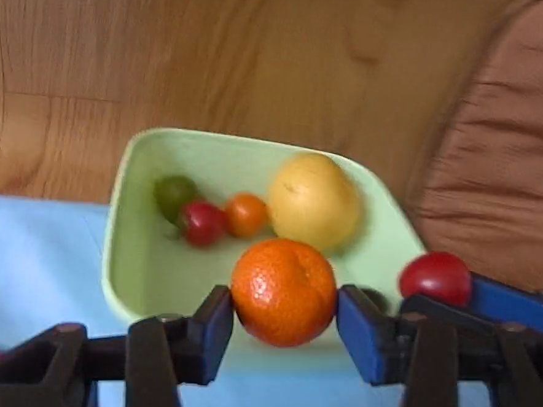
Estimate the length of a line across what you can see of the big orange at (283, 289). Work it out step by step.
Real span ≈ 3.6 cm
Edge pixels: (283, 239), (283, 347)
Span in the image = 347 - 239 = 108 px
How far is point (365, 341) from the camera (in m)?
0.110
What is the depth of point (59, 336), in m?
0.086
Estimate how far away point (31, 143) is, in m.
0.288
